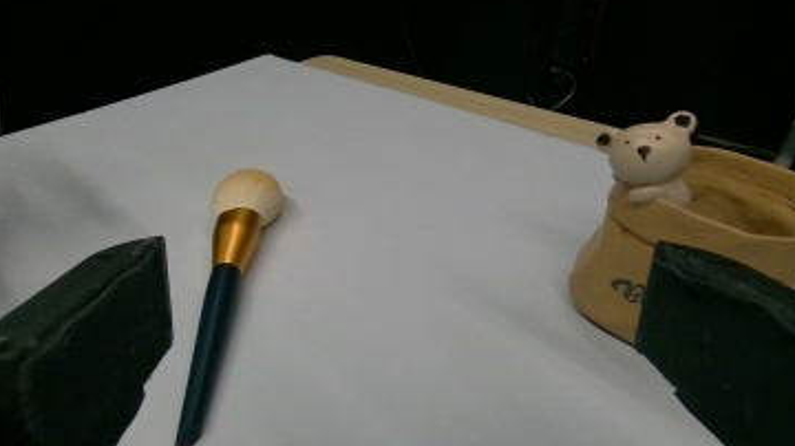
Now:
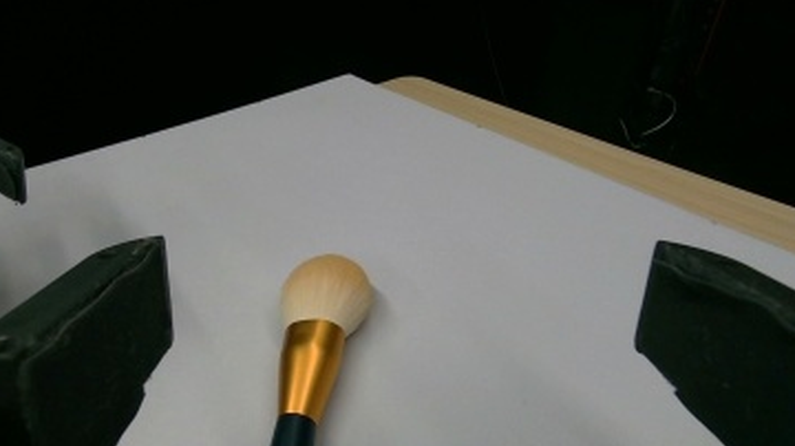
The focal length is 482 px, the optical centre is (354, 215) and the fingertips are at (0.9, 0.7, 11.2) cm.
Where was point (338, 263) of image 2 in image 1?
[256, 173]
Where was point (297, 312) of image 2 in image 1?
[223, 205]
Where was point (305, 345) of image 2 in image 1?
[230, 223]
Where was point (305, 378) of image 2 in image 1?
[231, 241]
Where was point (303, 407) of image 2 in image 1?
[230, 259]
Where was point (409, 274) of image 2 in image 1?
[315, 186]
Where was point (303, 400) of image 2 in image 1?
[230, 255]
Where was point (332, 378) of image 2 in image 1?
[252, 246]
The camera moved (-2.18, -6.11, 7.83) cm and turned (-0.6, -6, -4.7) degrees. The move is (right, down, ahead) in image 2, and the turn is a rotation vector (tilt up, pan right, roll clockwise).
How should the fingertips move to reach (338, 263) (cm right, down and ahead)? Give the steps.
Match in image 1: (256, 173)
Lens distortion: small
With the camera's turn undone = (256, 173) rotated by (0.6, 6, 4.7) degrees = (311, 163)
Disparity in y = 163 - 263 = -100 px
Pixels from centre = 163 - 215 = -52 px
Depth = (focal length * move down - pixels from centre * move ahead) / disparity = (482 * (-6.11) - (-52) * 7.83) / (-100) = (-2945.02 - (-407.16)) / (-100) = -2537.86 / (-100) = 25.4 cm
Right of the camera = (x - centre x) * depth / focal length = (338 - 354) * 25.4 / 482 = -0.8 cm
Down from the camera = (y - centre y) * depth / focal length = (263 - 215) * 25.4 / 482 = 2.5 cm
From the fingertips = (right, down, depth) - fingertips = (-0.8, 2.5, 25.4) - (0.9, 0.7, 11.2) = (-1.7, 1.8, 14.2) cm
Is that point where the fingertips would close? no
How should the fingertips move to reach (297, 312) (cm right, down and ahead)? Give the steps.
Match in image 1: (223, 205)
Lens distortion: small
With the camera's turn undone = (223, 205) rotated by (0.6, 6, 4.7) degrees = (277, 192)
Disparity in y = 192 - 312 = -120 px
Pixels from centre = 192 - 215 = -23 px
Depth = (focal length * move down - pixels from centre * move ahead) / disparity = (482 * (-6.11) - (-23) * 7.83) / (-120) = (-2945.02 - (-180.09)) / (-120) = -2764.93 / (-120) = 23.0 cm
Right of the camera = (x - centre x) * depth / focal length = (297 - 354) * 23.0 / 482 = -2.7 cm
Down from the camera = (y - centre y) * depth / focal length = (312 - 215) * 23.0 / 482 = 4.6 cm
From the fingertips = (right, down, depth) - fingertips = (-2.7, 4.6, 23.0) - (0.9, 0.7, 11.2) = (-3.6, 3.9, 11.8) cm
Is that point where the fingertips would close? no
